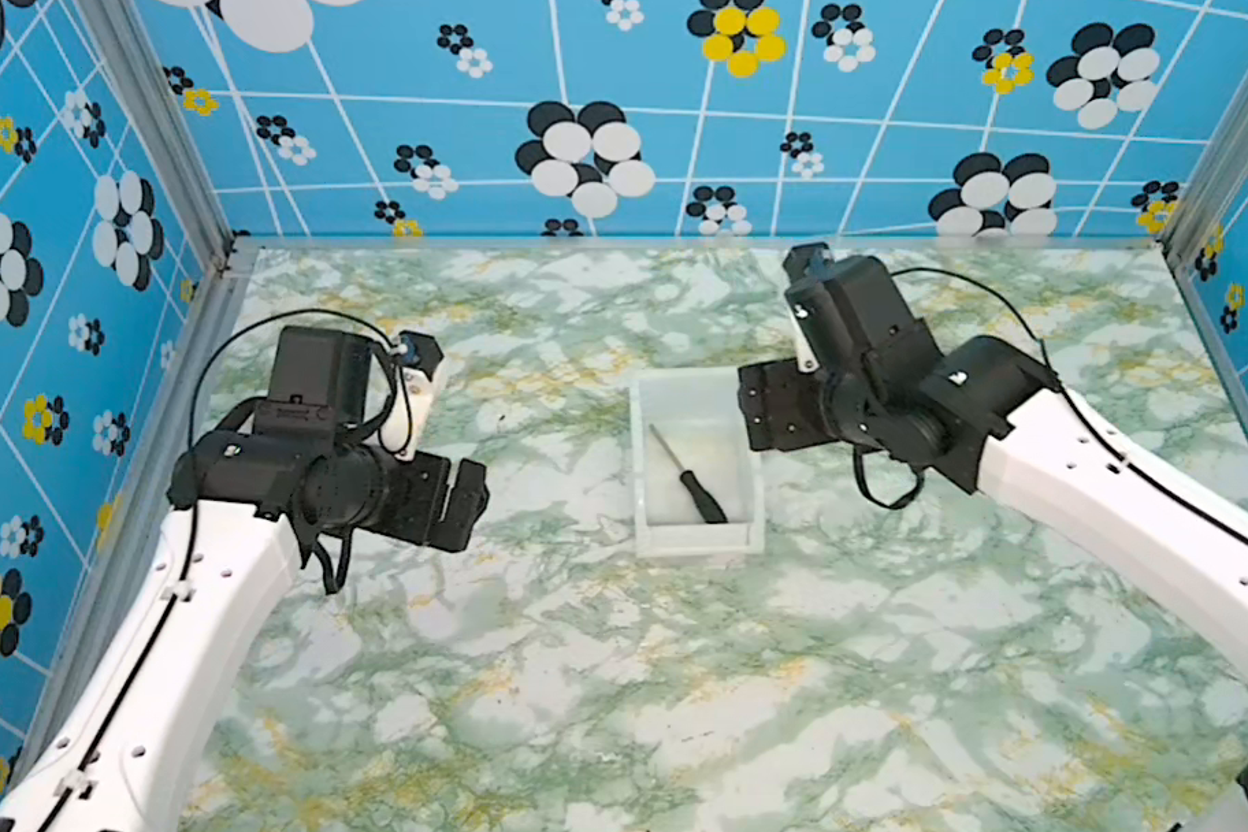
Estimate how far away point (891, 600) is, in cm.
93.5
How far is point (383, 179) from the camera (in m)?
1.201
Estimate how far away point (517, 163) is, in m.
1.183
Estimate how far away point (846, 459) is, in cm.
103.3
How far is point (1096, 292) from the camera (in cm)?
117.6
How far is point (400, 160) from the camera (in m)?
1.181
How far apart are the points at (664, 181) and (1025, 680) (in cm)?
66.9
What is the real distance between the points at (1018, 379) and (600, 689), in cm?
49.3
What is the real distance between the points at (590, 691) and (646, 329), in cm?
41.8
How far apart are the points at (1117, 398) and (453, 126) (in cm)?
78.6
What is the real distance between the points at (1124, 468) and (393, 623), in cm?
65.5
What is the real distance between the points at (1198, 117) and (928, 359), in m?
0.713
